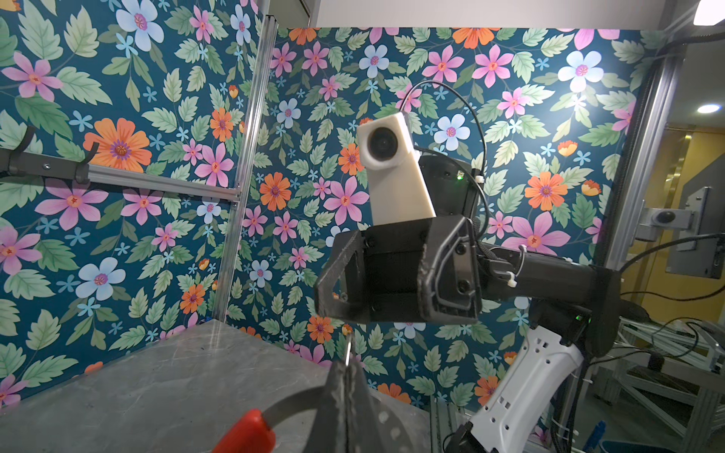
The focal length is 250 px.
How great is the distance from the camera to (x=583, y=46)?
59.5 cm

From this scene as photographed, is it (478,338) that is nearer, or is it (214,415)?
(214,415)

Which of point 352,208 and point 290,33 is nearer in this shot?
point 352,208

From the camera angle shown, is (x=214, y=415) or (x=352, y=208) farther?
(x=352, y=208)

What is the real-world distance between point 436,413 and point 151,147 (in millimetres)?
915

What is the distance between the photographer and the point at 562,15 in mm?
646

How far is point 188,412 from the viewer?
1.620 feet

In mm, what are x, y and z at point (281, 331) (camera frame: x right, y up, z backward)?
(-217, -315, -838)

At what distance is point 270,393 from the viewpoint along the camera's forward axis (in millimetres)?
588

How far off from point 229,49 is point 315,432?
2.960ft

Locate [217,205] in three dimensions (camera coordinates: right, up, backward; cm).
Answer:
(-41.1, 7.0, -80.3)

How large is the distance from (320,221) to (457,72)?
0.544 meters

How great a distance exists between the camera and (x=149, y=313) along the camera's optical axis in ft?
2.173

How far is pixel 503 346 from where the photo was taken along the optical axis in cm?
65.4

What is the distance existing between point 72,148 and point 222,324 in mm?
560

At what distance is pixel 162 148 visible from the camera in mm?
605

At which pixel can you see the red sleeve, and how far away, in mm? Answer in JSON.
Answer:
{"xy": [244, 431], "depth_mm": 107}

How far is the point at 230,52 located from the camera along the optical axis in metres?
0.726
